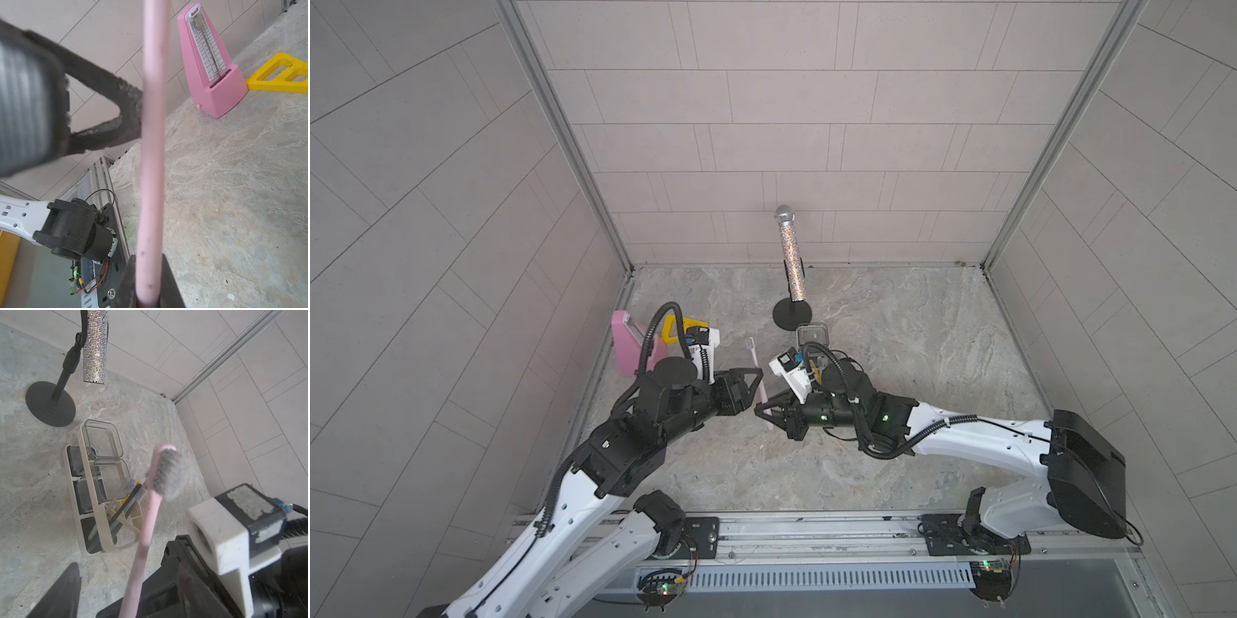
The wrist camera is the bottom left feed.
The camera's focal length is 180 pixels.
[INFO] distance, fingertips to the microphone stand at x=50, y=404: 40.6 cm.
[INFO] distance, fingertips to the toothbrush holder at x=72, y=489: 29.5 cm.
